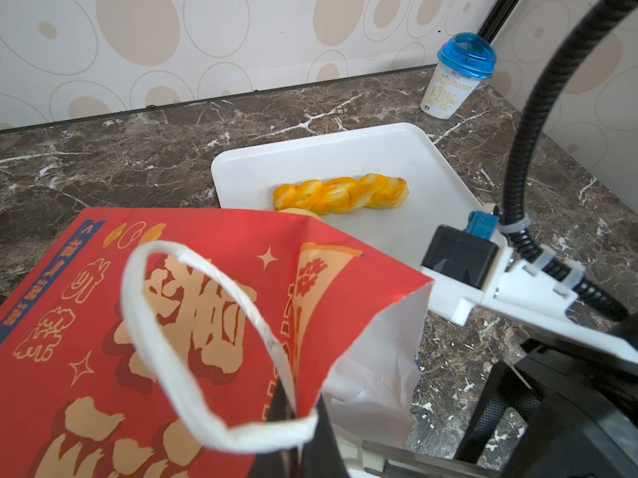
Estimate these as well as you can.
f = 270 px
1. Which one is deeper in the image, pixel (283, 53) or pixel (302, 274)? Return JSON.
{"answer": "pixel (283, 53)"}
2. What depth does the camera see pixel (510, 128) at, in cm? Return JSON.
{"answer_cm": 59.2}
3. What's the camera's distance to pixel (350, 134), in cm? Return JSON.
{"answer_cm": 46.6}
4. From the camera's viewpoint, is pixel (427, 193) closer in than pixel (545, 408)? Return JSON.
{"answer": false}
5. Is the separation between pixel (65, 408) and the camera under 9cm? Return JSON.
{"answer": false}
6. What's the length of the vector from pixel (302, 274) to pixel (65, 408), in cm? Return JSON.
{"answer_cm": 13.8}
